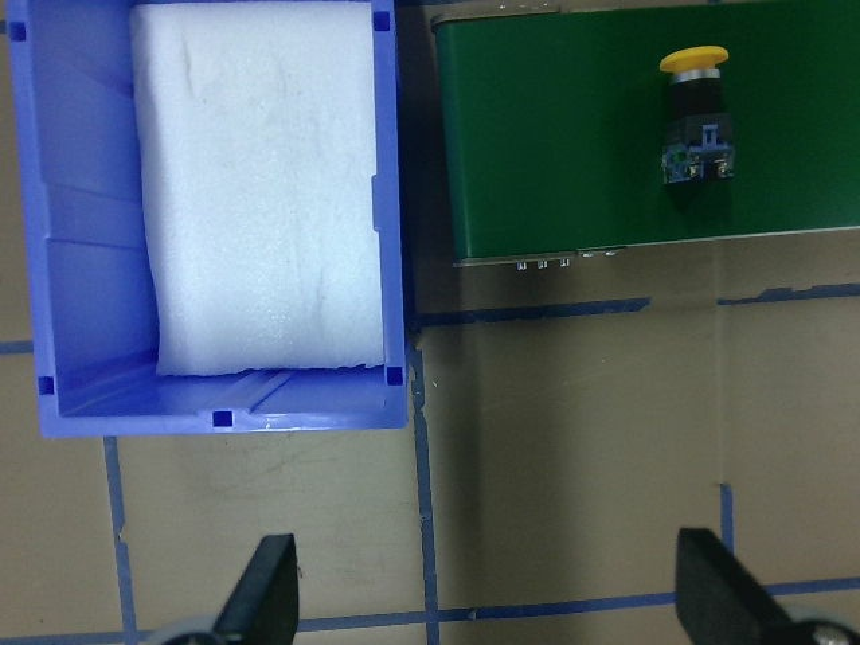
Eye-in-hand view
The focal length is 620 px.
Q1. How far must I push the gripper forward so the fingertips line up with the blue bin at pixel (100, 386)?
A1. Approximately 22.0 cm.

Q2. Which horizontal and vertical shift centers the end effector on the yellow-capped button at pixel (706, 57)?
A2. 15.2 cm to the right, 19.5 cm up.

Q3. Work out how the tool tip must move in its own frame to touch the white foam at pixel (255, 90).
A3. 13.8 cm to the left, 18.8 cm up, 29.2 cm forward.

Q4. You're trying to reach the blue bin at pixel (100, 386). Move left or right?
A4. Left.

Q5. Give the depth of the yellow-capped button at pixel (706, 57) relative to the camera.
A5. Approximately 38.0 cm.

